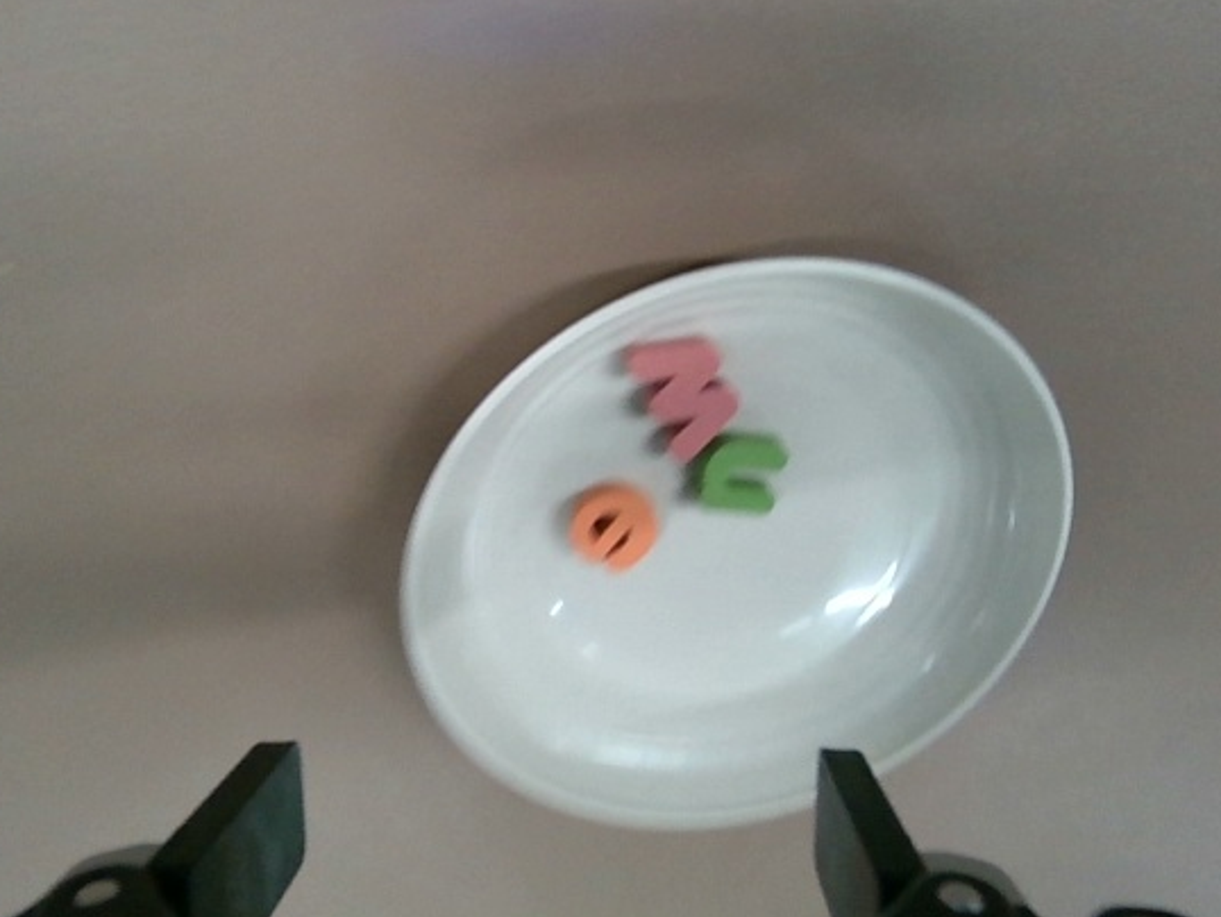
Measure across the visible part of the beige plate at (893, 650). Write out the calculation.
Physical size: about 19.7 cm
Edge pixels: (418, 689), (1051, 397)
Apparent size = sqrt((1051 - 418)^2 + (689 - 397)^2) = 697 px
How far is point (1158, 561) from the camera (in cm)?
31.3
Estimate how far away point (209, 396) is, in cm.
23.1
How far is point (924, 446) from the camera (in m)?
0.265
